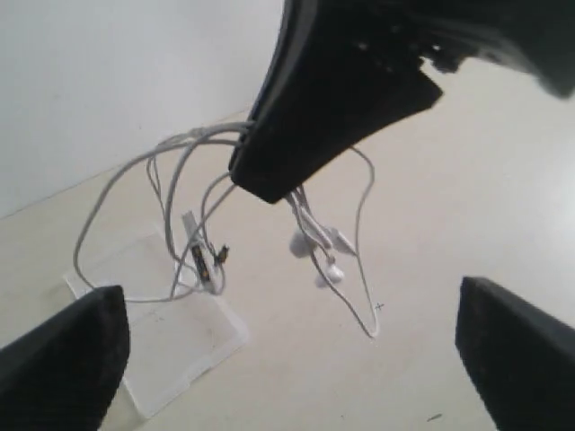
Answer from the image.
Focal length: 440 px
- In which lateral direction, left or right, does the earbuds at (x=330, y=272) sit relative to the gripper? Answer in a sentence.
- With respect to the fingers, the earbuds at (x=330, y=272) are located on the right.
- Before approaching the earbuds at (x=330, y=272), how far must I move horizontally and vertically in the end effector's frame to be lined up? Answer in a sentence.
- In gripper coordinates, pointing the fingers straight at the earbuds at (x=330, y=272) calls for a shift of 0.045 m to the right and 0.169 m down.
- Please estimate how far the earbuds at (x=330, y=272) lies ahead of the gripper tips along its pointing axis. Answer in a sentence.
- In the gripper's forward direction, the gap from the tips to the earbuds at (x=330, y=272) measures 0.310 m.
